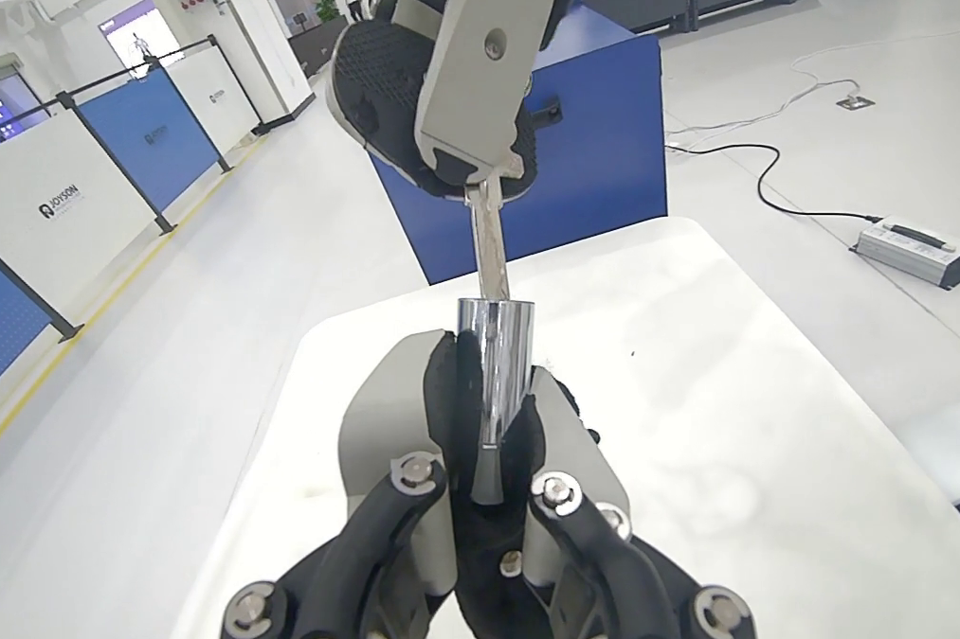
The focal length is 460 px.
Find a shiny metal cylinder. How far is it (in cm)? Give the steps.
Pixel: (501, 326)
Edge pixels: (489, 504), (496, 301)
Size in pixels = sqrt((496 - 489)^2 + (504 - 301)^2) = 203 px
Real size ≈ 4.6 cm
Distance from the camera = focal length * real size / size in pixels = 460 * 4.6 / 203 = 10.4 cm
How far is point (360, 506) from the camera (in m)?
0.08
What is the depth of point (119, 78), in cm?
362.8
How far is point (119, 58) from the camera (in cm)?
437.1
